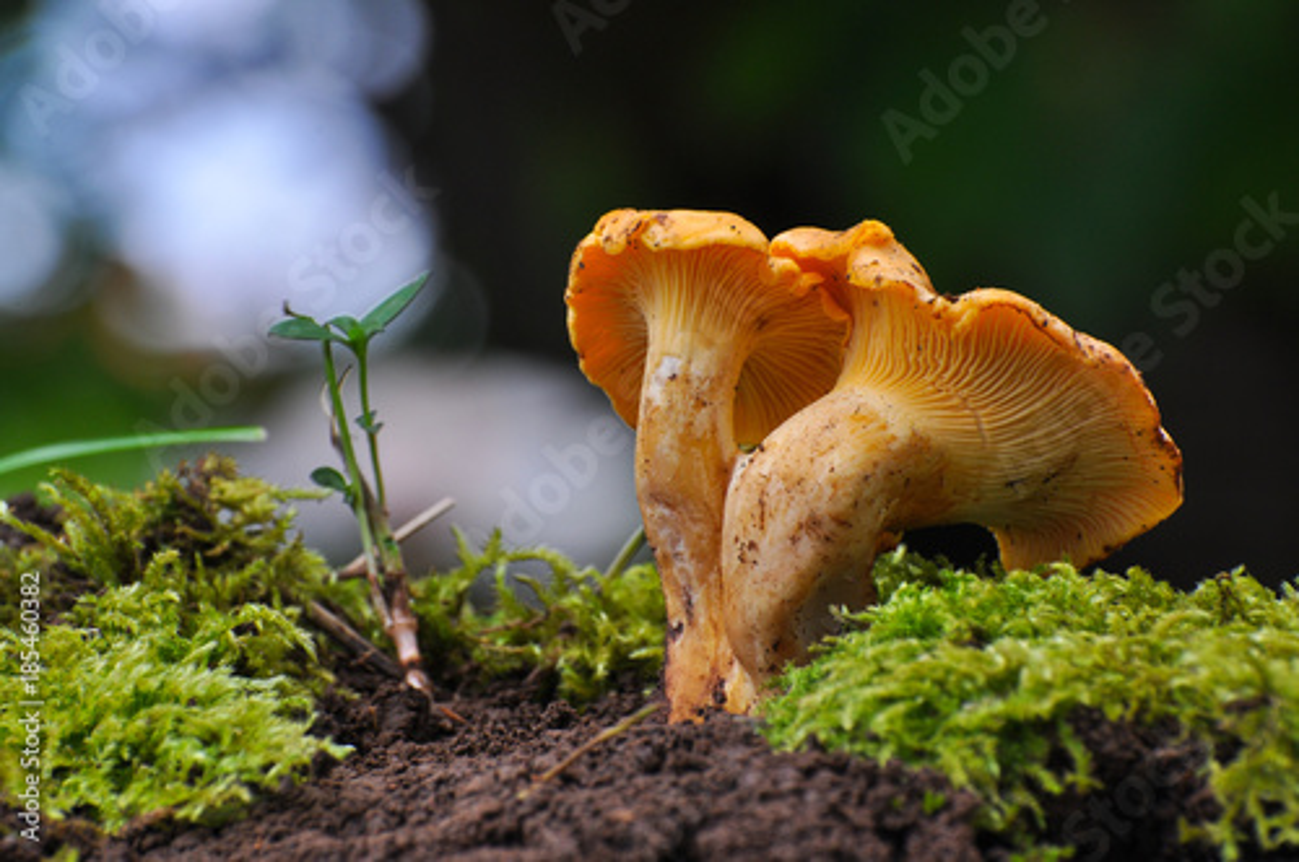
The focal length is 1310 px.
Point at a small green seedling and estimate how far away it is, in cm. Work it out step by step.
Position in the image: (354, 476)
Endpoints: (344, 315), (416, 689)
Span in pixels = √((416 − 344)² + (689 − 315)²) = 381 px
Real span ≈ 4.7 cm
Distance from the camera = focal length × real span / span in pixels = 1310 × 4.7 / 381 = 16.2 cm
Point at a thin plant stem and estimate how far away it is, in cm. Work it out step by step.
Position in the image: (354, 486)
Endpoints: (323, 344), (385, 629)
Span in pixels = √((385 − 323)² + (629 − 344)²) = 292 px
Real span ≈ 3.7 cm
Distance from the camera = focal length × real span / span in pixels = 1310 × 3.7 / 292 = 16.6 cm
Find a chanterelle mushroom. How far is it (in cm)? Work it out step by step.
Position in the image: (697, 393)
Endpoints: (692, 211), (702, 710)
Span in pixels = √((702 − 692)² + (710 − 211)²) = 499 px
Real span ≈ 5.8 cm
Distance from the camera = focal length × real span / span in pixels = 1310 × 5.8 / 499 = 15.2 cm
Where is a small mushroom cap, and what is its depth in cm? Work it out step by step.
Position in the image: (1001, 403)
Endpoints: (788, 232), (1147, 528)
Span in pixels = √((1147 − 788)² + (528 − 232)²) = 465 px
Real span ≈ 5.1 cm
Distance from the camera = focal length × real span / span in pixels = 1310 × 5.1 / 465 = 14.4 cm
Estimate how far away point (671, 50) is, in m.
0.227
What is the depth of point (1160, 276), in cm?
18.9
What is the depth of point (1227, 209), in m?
0.183
